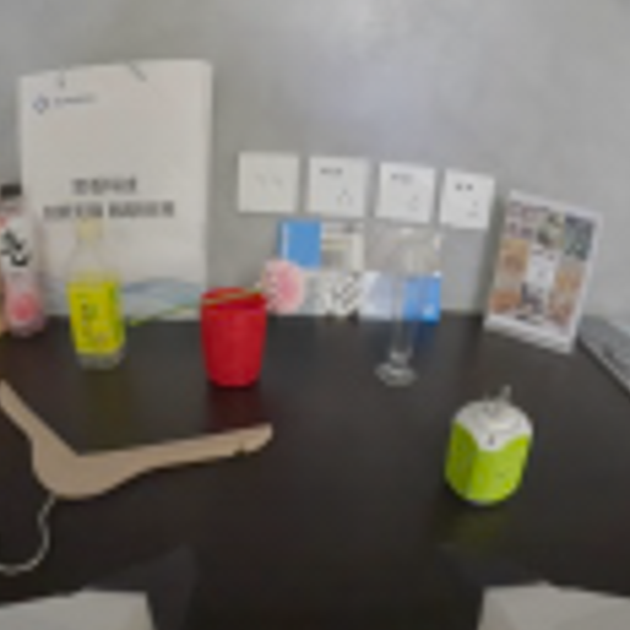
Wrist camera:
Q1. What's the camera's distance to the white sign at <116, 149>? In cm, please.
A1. 53.6 cm

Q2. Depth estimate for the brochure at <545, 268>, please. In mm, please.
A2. 649 mm

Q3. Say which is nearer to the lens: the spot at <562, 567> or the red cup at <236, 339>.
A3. the spot at <562, 567>

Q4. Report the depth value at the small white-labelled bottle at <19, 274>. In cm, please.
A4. 52.4 cm

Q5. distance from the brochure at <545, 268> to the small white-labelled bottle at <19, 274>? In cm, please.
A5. 73.5 cm

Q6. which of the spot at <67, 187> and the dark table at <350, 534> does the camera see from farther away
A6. the spot at <67, 187>

